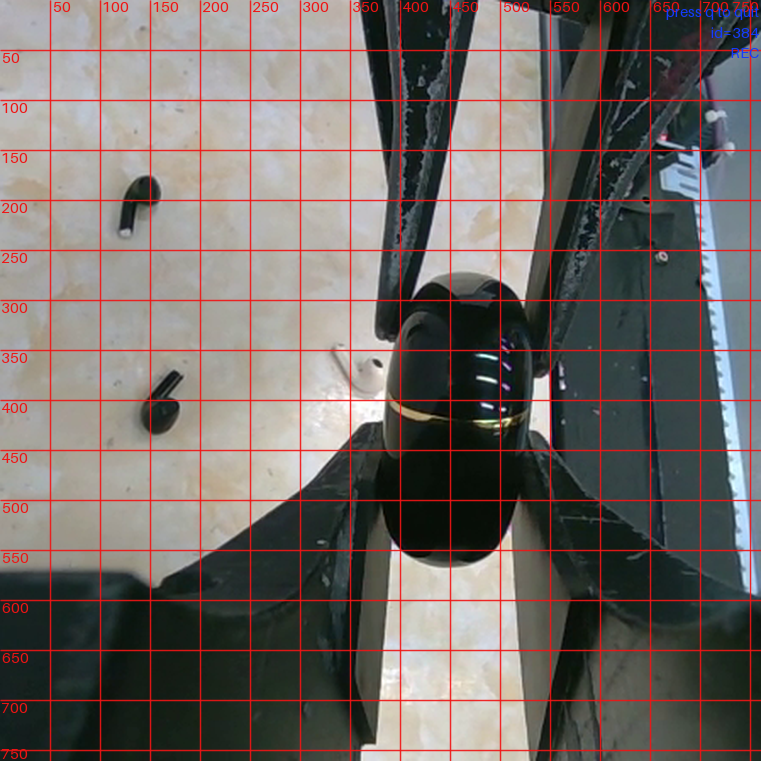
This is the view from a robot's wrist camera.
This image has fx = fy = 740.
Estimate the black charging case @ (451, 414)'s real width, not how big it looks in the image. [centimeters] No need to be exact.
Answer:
approx. 2 cm
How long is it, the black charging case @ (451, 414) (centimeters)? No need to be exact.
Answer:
approx. 5 cm
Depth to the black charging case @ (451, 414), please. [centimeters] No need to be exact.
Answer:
approx. 11 cm
